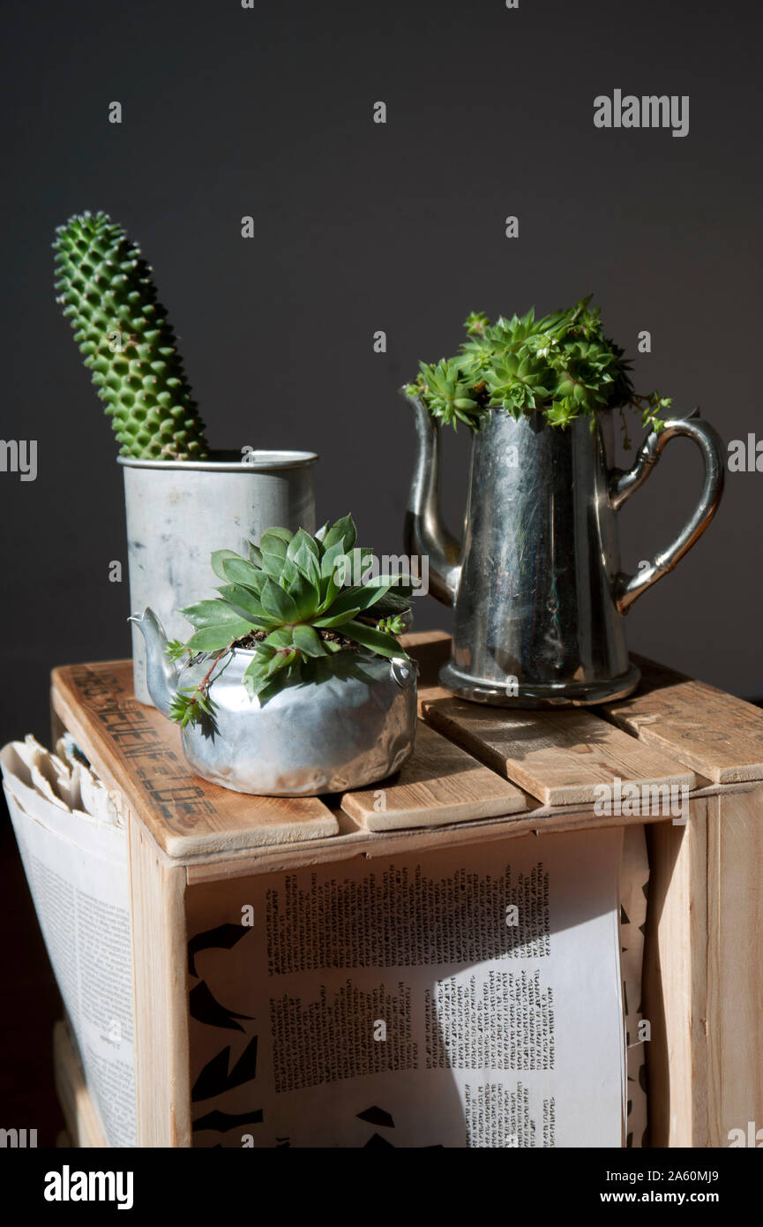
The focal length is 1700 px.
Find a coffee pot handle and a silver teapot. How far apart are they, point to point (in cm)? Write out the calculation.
Coffee pot handle: pixel (696, 519), depth ≈ 103.8 cm
Silver teapot: pixel (543, 554), depth ≈ 101.7 cm
Difference in the image plane ≈ 9.7 cm
Depth difference = 103.8 − 101.7 = 2.1 cm
Straight-line distance = √(difference in the image plane² + depth difference²) = √(9.7² + 2.1²) = 9.9 cm
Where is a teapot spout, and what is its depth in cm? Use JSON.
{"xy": [429, 512], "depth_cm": 109.4}
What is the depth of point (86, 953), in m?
1.022
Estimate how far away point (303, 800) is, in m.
0.895
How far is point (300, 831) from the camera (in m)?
0.861
